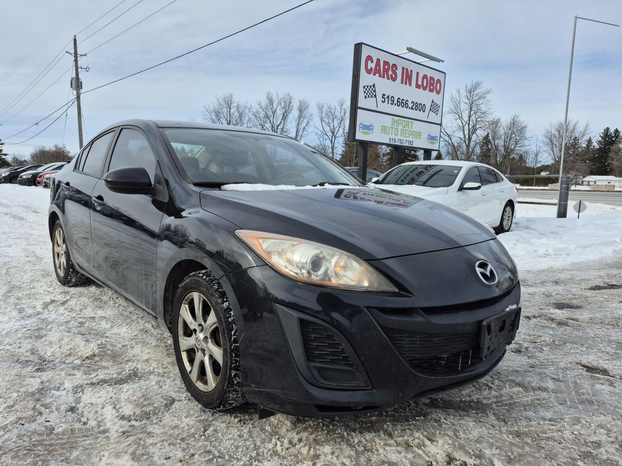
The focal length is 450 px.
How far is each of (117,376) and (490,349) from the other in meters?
1.97

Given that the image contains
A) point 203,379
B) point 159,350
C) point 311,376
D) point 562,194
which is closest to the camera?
point 311,376

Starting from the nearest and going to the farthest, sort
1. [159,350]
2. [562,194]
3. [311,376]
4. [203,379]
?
[311,376] < [203,379] < [159,350] < [562,194]

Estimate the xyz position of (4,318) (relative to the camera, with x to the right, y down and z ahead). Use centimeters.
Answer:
(-230, 64, 333)

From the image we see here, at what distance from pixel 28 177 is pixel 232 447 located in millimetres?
27173

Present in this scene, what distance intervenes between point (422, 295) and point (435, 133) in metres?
13.1

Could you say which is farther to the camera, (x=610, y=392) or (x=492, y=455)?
(x=610, y=392)

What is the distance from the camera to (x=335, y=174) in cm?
339

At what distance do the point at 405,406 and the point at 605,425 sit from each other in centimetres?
92

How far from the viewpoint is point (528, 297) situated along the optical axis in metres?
4.25

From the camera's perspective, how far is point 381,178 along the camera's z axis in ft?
28.6

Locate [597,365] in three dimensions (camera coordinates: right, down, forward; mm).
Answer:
(1777, 823, 2756)

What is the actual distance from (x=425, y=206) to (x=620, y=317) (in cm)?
227

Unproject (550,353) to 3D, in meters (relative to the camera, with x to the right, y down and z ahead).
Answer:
(1.58, 0.79, 2.93)

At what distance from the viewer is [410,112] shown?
12656mm

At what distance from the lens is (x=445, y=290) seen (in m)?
1.83

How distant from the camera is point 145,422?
81.2 inches

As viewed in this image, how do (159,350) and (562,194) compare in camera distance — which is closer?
(159,350)

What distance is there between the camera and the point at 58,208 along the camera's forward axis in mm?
4168

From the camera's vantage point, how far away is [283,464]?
1.79 m

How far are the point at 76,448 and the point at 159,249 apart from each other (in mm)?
1001

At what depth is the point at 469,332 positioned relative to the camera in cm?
185

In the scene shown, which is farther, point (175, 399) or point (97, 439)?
point (175, 399)
